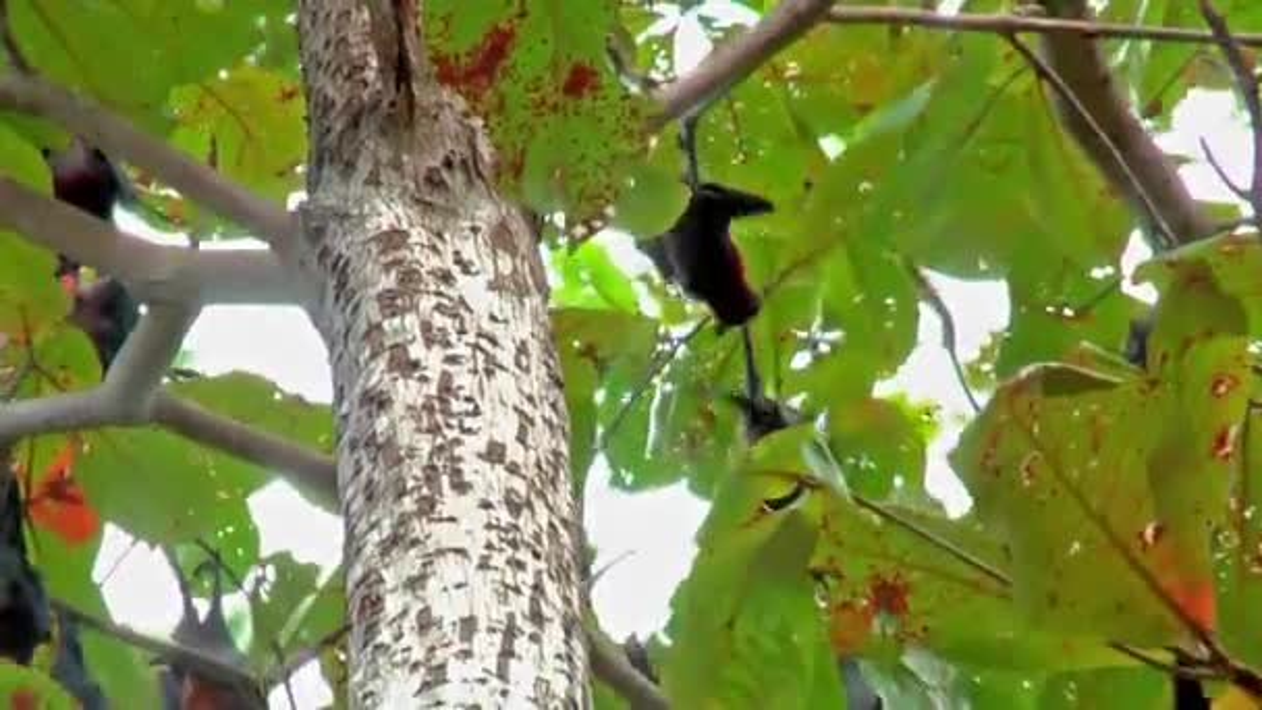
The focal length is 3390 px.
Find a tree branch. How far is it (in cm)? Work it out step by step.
Pixel: (162, 648)
Opposite edges: (50, 605), (256, 684)
Apparent size = √((256 - 50)² + (684 - 605)²) = 221 px
True size ≈ 21.7 cm
Depth = focal length × true size / apparent size = 3390 × 21.7 / 221 = 332.9 cm
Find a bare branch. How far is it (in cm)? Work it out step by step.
Pixel: (1096, 135)
Opposite edges: (1016, 36), (1177, 239)
Apparent size = √((1177 - 1016)² + (239 - 36)²) = 259 px
True size ≈ 23.9 cm
Depth = focal length × true size / apparent size = 3390 × 23.9 / 259 = 312.8 cm
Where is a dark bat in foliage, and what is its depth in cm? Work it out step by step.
Pixel: (98, 202)
Opposite edges: (79, 140), (108, 368)
Apparent size = √((108 - 79)² + (368 - 140)²) = 230 px
True size ≈ 23.1 cm
Depth = focal length × true size / apparent size = 3390 × 23.1 / 230 = 340.5 cm
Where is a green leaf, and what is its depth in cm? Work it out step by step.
Pixel: (1107, 490)
Opposite edges: (1076, 630), (1130, 380)
Apparent size = √((1130 - 1076)² + (630 - 380)²) = 256 px
True size ≈ 20.0 cm
Depth = focal length × true size / apparent size = 3390 × 20.0 / 256 = 264.8 cm
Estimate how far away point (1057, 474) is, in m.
2.677
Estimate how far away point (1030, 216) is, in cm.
346.1
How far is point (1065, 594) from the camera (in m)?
2.657
